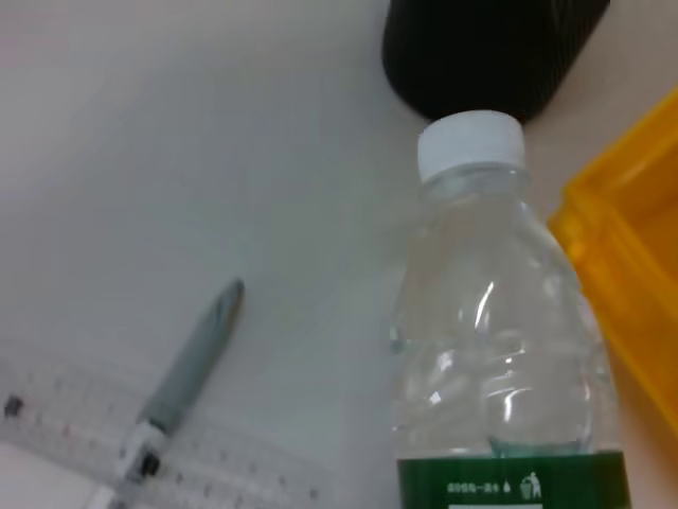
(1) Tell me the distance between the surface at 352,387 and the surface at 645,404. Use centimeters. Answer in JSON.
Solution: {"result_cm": 10.6}
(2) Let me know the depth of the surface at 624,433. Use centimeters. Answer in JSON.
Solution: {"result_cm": 22.9}
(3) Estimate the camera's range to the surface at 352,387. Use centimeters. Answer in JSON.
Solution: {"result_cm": 22.6}
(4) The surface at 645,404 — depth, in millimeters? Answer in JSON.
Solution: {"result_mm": 234}
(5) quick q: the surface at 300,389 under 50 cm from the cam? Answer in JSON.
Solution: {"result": true}
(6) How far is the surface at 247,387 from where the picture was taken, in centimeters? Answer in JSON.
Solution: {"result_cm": 22.2}
